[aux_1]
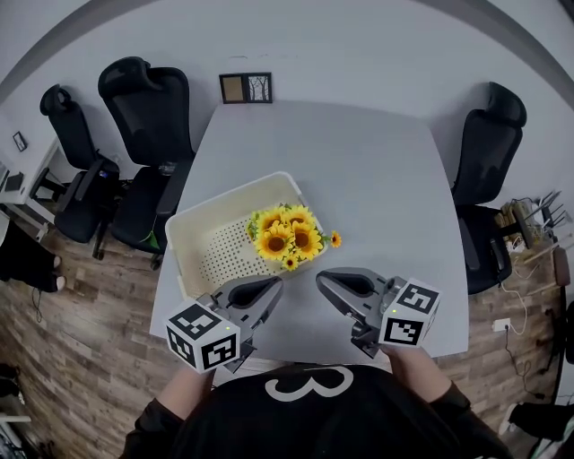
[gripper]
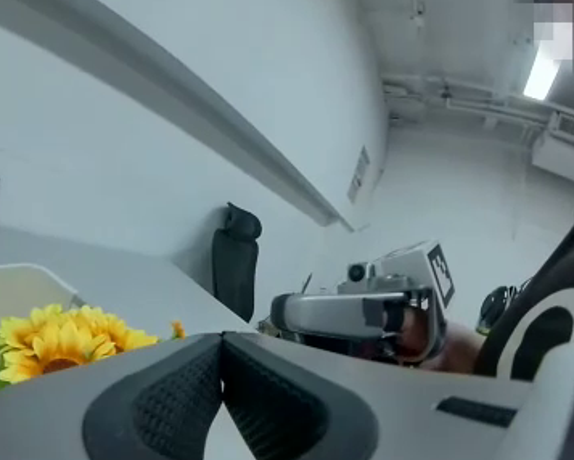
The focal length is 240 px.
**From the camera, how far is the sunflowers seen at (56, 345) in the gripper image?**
128 millimeters

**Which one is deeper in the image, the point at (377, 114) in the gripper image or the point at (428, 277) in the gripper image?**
the point at (377, 114) in the gripper image

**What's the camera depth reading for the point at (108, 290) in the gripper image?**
498 millimeters

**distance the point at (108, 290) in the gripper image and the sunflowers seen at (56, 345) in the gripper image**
460 millimeters

